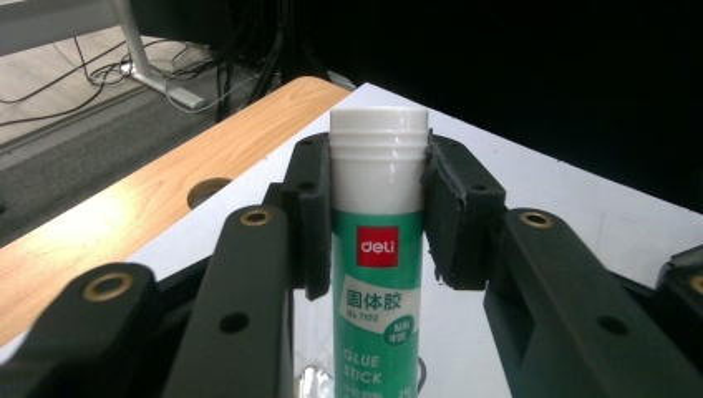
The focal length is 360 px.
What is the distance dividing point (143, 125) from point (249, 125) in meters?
1.254

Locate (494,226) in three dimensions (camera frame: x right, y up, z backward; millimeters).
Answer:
(30, -6, -75)

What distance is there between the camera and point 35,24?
3.937ft

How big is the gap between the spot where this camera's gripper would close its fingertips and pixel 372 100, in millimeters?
358

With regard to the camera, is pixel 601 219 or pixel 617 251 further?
pixel 601 219

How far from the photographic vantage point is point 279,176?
13.20 inches

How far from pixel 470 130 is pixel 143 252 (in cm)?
35.2

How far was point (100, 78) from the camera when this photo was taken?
1609 mm

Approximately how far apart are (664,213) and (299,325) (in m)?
0.367

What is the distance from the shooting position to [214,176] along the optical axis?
35.6 cm

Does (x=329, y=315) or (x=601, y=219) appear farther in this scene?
(x=601, y=219)

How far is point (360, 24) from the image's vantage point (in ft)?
3.379

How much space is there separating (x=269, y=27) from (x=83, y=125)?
84.5cm

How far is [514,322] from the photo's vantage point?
0.068 meters

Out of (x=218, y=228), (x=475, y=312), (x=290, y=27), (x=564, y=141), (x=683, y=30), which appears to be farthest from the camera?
(x=290, y=27)

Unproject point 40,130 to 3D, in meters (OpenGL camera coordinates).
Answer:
(-1.167, 0.260, -1.339)

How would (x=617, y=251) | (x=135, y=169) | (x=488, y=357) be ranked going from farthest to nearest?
(x=135, y=169) > (x=617, y=251) > (x=488, y=357)

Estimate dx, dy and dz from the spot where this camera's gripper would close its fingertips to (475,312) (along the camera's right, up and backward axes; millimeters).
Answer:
(83, -85, -148)

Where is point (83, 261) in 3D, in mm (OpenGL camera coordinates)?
(-206, -48, -275)

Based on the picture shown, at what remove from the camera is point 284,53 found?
56.21 inches

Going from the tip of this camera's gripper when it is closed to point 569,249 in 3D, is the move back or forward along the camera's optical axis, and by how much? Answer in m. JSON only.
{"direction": "back", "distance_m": 0.043}

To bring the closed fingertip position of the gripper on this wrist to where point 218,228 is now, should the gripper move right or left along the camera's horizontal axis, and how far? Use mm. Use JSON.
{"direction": "left", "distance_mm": 111}

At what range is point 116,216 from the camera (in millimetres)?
308

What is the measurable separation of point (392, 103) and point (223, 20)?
1.555m

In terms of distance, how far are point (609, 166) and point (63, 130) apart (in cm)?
173.0

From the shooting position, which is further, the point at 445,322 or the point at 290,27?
the point at 290,27

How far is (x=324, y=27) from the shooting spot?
120.7 cm
